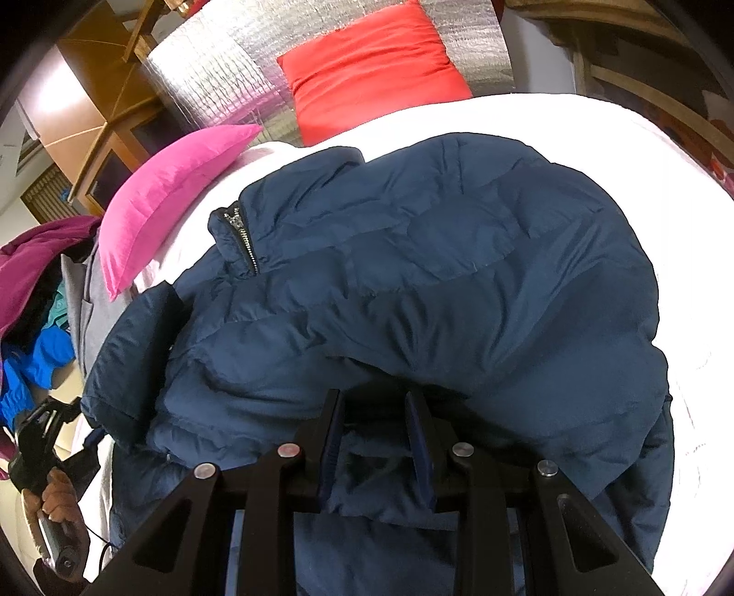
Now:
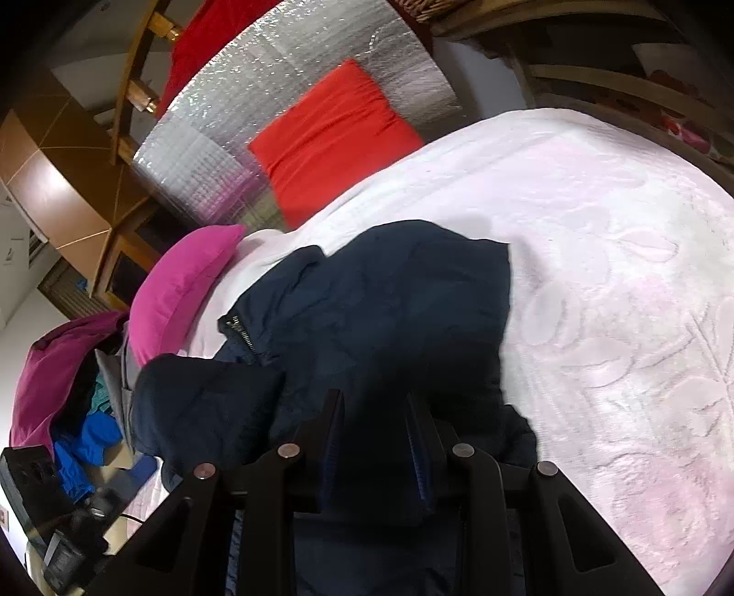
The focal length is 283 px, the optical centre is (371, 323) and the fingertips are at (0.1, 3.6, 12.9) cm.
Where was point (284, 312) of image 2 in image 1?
[307, 209]
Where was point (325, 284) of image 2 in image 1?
[377, 180]
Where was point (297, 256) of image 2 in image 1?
[334, 151]
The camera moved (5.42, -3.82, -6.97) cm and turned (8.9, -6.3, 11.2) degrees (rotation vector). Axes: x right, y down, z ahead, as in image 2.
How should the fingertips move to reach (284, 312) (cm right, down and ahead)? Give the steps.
Match in image 1: (307, 209)
Lens distortion: too large to triangulate
Estimated depth ≈ 29.7 cm
Right of the camera ≈ -9.5 cm
Down from the camera ≈ -1.2 cm
From the fingertips = (right, down, depth) - fingertips = (-9.5, -1.2, 29.7) - (0.1, 3.6, 12.9) = (-9.6, -4.8, 16.8) cm
If I closed now, would that point be between the fingertips? no
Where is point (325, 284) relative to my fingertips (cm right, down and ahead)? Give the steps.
Match in image 1: (377, 180)
Lens distortion: small
Corrected for the turn = (377, 180) rotated by (-8.9, 6.3, -11.2) degrees = (385, 229)
Parallax in x = 385 - 325 = 60 px
Pixels from centre = 385 - 371 = 14 px
Depth = (focal length * move right - pixels from centre * move ahead) / parallax = (283 * 5.42 - 14 * (-6.97)) / 60 = (1533.86 - (-97.58)) / 60 = 1631.44 / 60 = 27.2 cm
Right of the camera = (x - centre x) * depth / focal length = (325 - 371) * 27.2 / 283 = -4.4 cm
Down from the camera = (y - centre y) * depth / focal length = (284 - 323) * 27.2 / 283 = -3.7 cm
From the fingertips = (right, down, depth) - fingertips = (-4.4, -3.7, 27.2) - (0.1, 3.6, 12.9) = (-4.5, -7.3, 14.3) cm
If I closed now, would that point be between the fingertips? no
